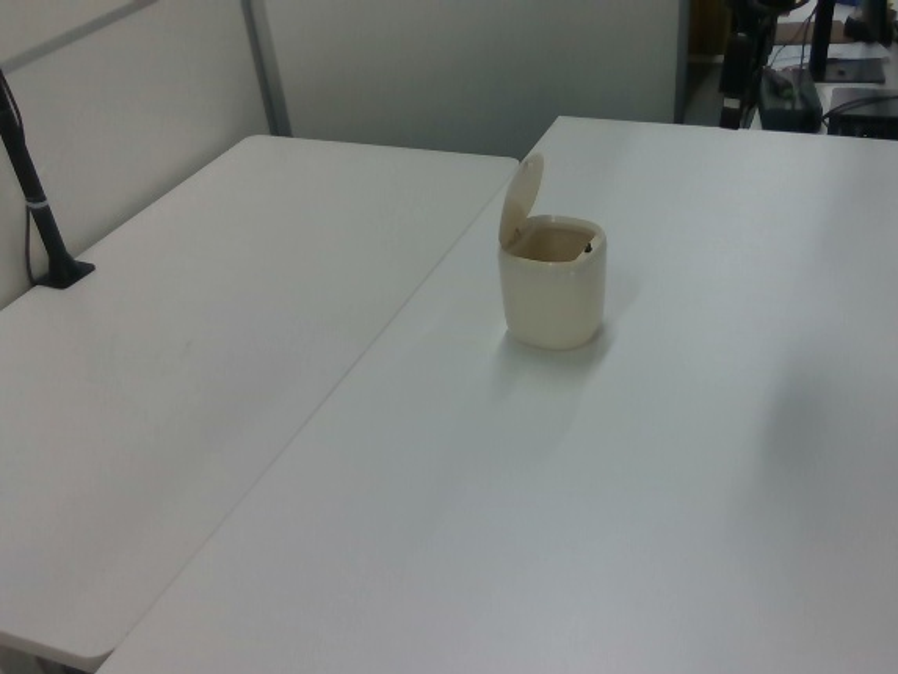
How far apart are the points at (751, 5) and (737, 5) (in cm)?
1.5
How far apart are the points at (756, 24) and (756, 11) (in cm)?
1.2
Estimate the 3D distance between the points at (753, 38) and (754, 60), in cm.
5.5
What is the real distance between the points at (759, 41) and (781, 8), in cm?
3.9
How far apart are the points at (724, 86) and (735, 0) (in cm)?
8.4
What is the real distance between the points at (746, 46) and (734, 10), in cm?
4.9
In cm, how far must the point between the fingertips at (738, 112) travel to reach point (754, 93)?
4.5
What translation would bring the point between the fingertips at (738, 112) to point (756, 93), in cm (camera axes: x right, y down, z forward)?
2.6, -2.8, 2.4
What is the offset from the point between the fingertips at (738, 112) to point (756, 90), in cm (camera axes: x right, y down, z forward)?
2.5, -3.1, 2.2
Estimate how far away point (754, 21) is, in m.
0.962
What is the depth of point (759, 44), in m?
0.986
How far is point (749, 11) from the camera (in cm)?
95.9
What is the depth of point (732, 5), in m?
0.968
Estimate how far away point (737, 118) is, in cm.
101.2
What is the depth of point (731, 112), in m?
1.004
